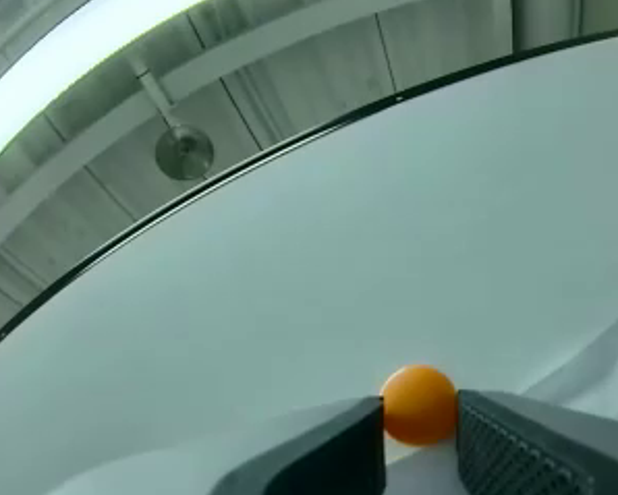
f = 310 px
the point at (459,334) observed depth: 4.7in.
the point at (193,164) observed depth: 43.7in.
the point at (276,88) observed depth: 53.7in.
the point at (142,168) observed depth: 55.8in.
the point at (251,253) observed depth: 8.5in.
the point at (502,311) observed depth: 4.5in.
